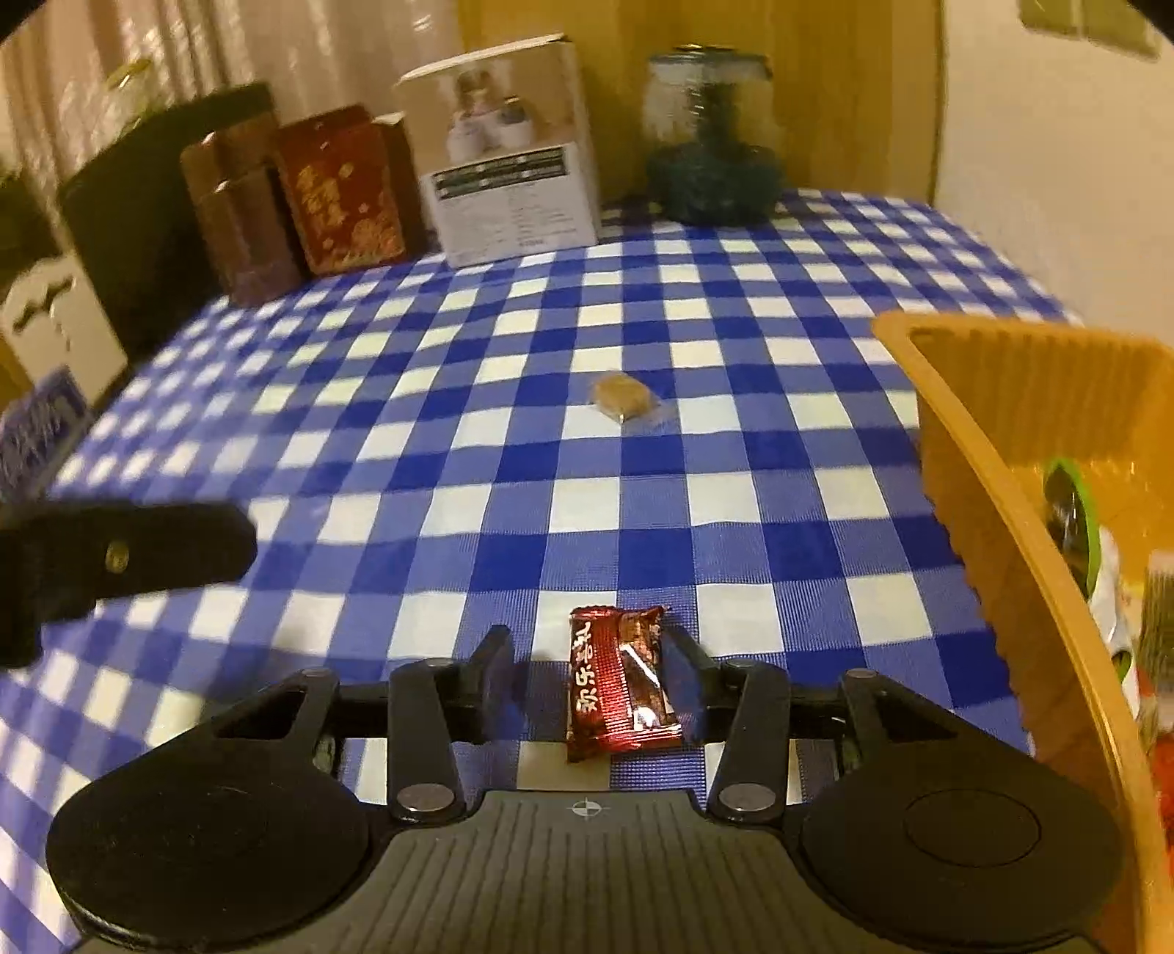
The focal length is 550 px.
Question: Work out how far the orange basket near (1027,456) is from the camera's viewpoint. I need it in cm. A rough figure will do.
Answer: 20 cm.

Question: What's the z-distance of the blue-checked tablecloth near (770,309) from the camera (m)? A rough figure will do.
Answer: 0.32 m.

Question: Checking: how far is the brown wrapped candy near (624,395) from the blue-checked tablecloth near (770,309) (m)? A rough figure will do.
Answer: 0.14 m.

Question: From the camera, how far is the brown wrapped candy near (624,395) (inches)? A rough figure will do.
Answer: 10 in.

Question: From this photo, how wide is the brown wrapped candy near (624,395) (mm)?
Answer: 29 mm.

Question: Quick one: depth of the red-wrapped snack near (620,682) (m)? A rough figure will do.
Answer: 0.14 m.

